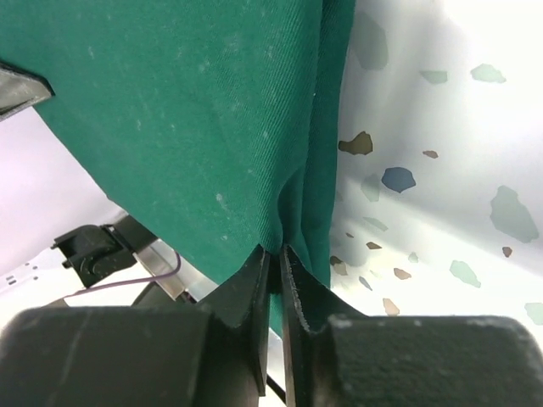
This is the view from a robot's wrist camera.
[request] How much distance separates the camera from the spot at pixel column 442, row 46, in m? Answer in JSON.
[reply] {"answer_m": 0.092}
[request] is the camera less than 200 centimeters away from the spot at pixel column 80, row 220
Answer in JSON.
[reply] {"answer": true}
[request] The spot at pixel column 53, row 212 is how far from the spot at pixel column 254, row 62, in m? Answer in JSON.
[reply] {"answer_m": 0.817}
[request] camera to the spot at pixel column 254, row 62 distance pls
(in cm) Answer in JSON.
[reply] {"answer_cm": 10.2}
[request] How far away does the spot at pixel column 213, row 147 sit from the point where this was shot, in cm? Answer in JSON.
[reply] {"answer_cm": 15.0}
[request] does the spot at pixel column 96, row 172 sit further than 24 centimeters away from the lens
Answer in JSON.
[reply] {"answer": true}
